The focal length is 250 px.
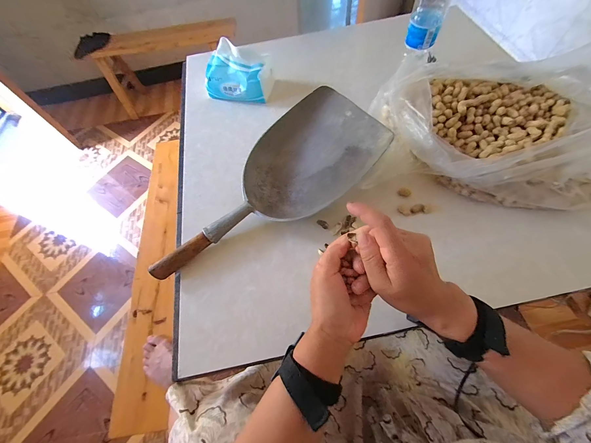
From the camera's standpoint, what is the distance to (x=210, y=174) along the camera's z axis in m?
0.497

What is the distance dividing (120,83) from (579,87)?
1.899 meters

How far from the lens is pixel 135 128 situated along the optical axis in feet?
5.244

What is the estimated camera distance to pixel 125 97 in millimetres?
1499

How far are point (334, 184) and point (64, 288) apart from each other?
1.350m

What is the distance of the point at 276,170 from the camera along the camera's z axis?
0.471 meters

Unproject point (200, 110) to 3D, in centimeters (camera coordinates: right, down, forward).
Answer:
(-21.9, -25.6, 58.1)

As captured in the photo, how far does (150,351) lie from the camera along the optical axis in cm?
62.8

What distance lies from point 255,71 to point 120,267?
1135mm

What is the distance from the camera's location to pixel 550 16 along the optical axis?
2.857 feet

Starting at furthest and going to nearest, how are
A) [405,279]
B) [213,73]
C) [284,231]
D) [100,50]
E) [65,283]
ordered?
1. [100,50]
2. [65,283]
3. [213,73]
4. [284,231]
5. [405,279]

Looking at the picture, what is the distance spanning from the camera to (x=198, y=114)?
577 millimetres

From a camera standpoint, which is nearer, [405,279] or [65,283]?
[405,279]

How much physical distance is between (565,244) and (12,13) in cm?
239.7

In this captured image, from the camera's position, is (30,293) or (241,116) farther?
(30,293)

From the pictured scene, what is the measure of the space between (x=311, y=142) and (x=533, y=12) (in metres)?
1.120

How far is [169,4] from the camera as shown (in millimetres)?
1404

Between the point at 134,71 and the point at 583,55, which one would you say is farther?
the point at 134,71

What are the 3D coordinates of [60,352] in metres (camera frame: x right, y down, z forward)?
(-0.938, 0.521, 1.000)

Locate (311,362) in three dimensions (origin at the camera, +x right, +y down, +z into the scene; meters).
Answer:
(0.016, 0.141, 0.251)

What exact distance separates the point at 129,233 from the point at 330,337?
4.237ft

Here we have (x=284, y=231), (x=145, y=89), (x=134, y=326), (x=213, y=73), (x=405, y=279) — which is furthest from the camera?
(x=145, y=89)

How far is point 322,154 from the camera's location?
0.454 metres
